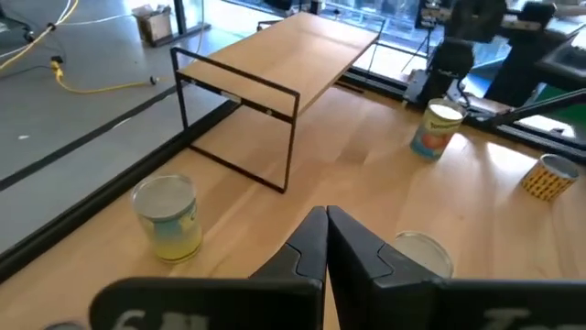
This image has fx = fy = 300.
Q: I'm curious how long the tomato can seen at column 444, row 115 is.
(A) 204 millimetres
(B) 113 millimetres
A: (B)
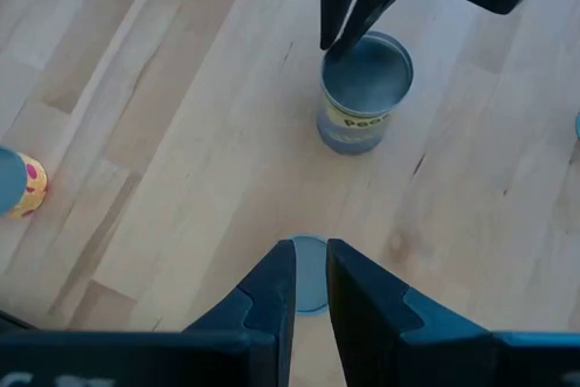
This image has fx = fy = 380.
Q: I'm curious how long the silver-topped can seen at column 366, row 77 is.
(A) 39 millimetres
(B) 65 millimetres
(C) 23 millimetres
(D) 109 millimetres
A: (D)
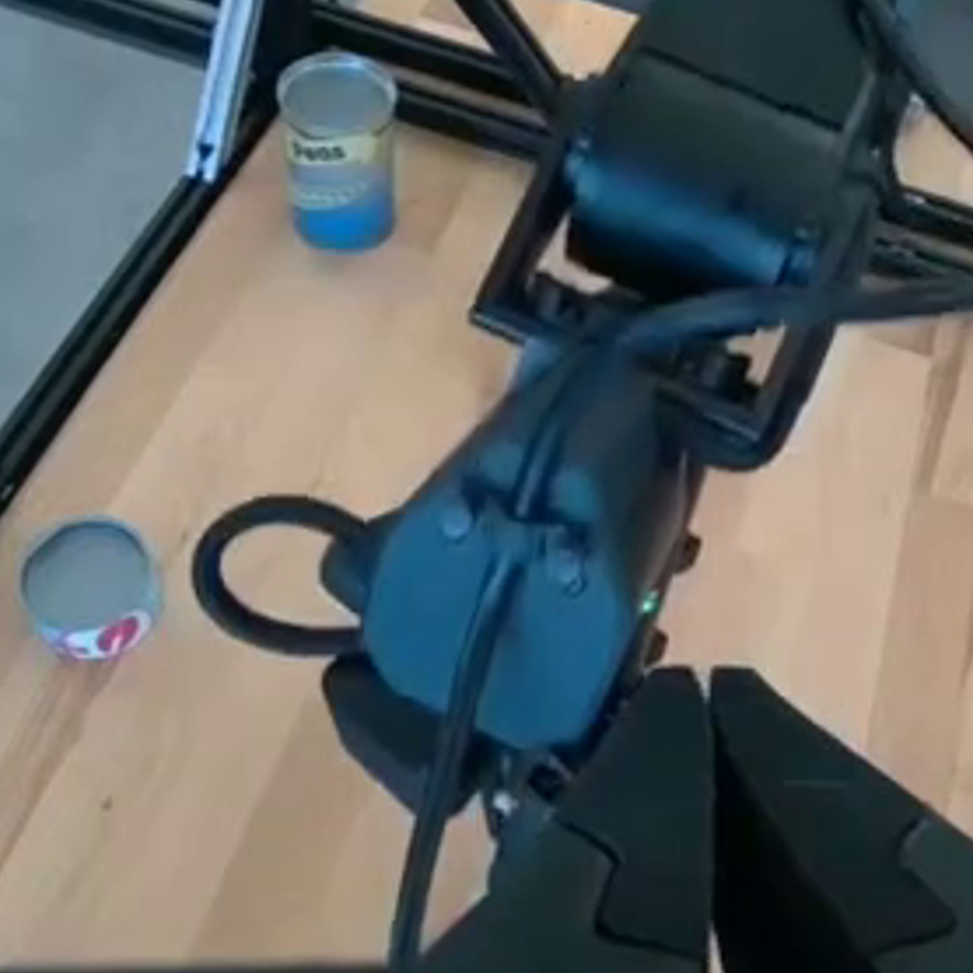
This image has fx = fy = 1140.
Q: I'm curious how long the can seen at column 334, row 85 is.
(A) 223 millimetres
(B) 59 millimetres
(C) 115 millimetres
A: (C)
